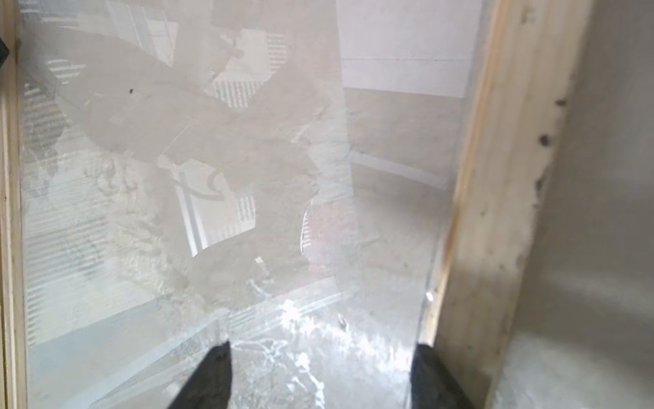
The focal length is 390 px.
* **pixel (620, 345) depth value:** 10 centimetres
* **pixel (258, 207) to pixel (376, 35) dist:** 7 centimetres
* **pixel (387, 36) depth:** 11 centimetres
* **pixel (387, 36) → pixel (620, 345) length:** 9 centimetres
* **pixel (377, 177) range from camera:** 12 centimetres
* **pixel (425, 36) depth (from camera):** 10 centimetres
